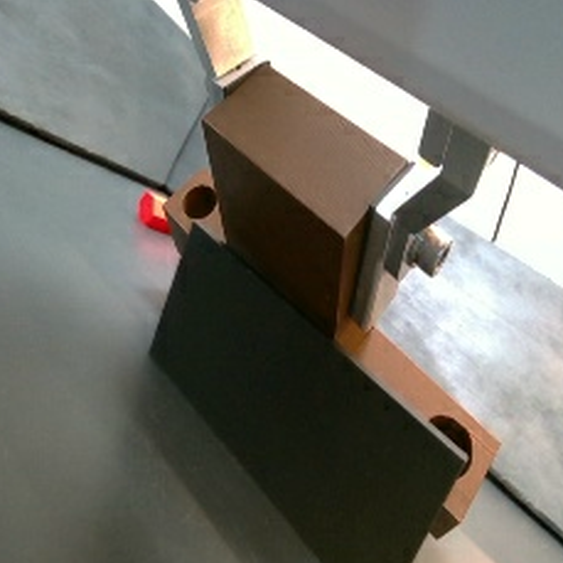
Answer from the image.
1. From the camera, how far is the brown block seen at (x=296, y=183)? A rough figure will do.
11 centimeters
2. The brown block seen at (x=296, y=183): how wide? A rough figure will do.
6 centimeters
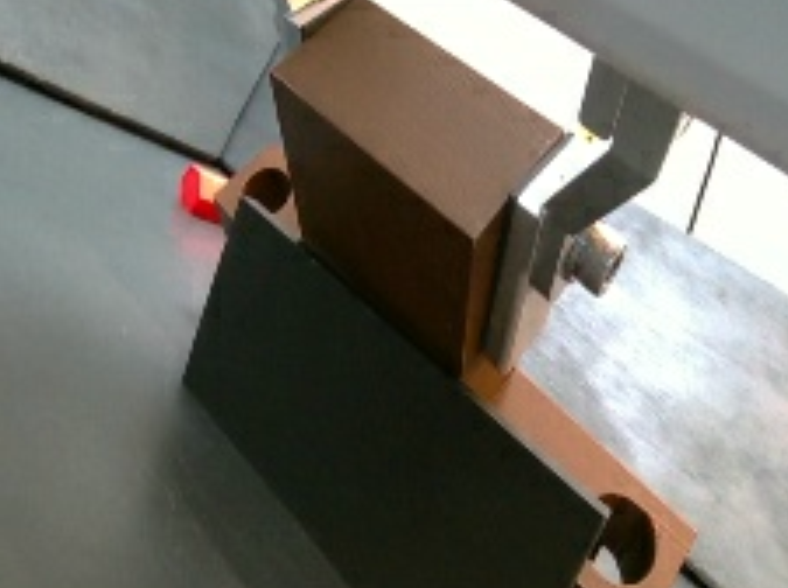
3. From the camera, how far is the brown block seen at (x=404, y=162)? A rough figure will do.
11 centimeters
